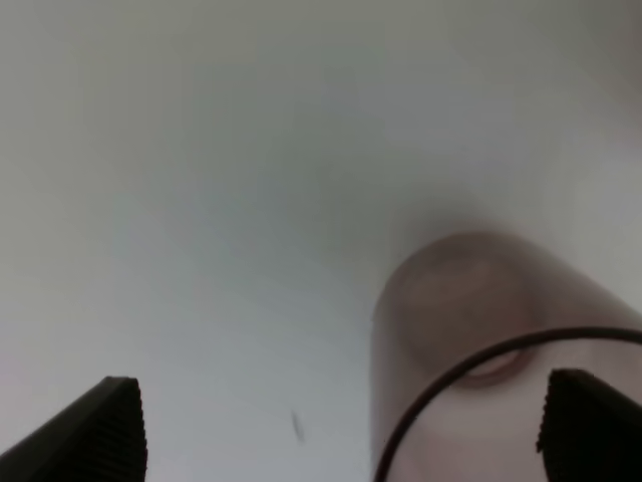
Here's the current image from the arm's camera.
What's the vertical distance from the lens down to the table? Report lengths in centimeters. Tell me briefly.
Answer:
It's 19.2 centimetres up.
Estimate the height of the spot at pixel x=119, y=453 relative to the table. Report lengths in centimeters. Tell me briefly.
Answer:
It's 9.9 centimetres up.
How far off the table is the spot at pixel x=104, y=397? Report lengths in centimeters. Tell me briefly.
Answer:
It's 9.8 centimetres up.
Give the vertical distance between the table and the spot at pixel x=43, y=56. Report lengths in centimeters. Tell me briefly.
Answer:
It's 0.0 centimetres up.
